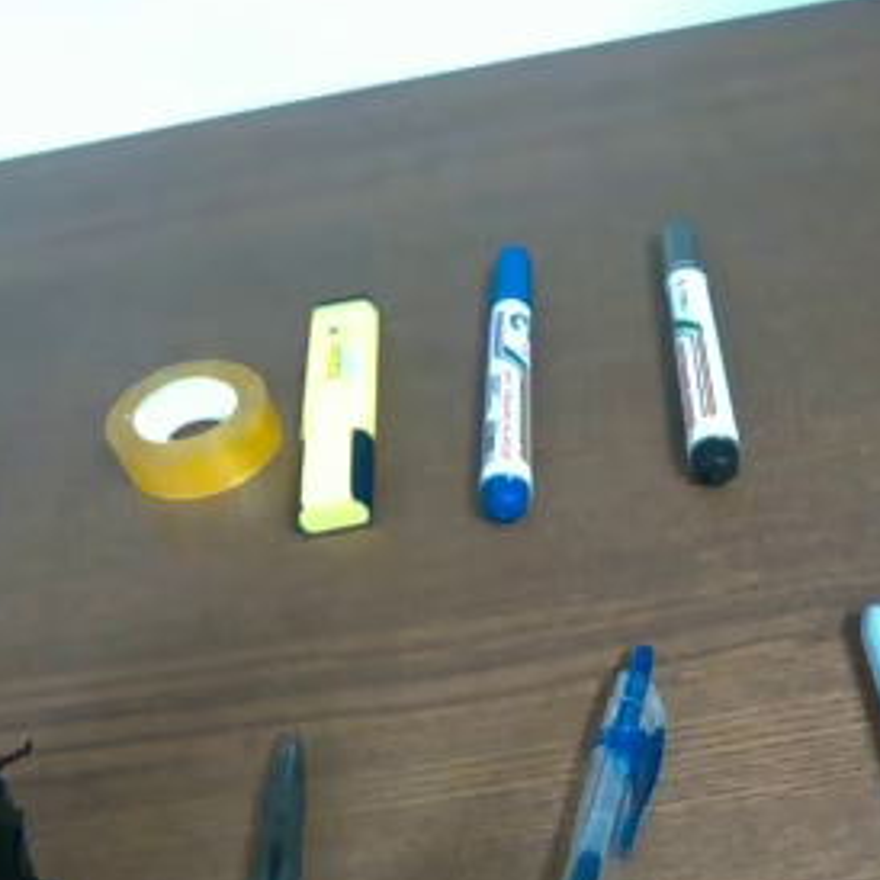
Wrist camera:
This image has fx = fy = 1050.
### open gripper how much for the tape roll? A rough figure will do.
53 mm.

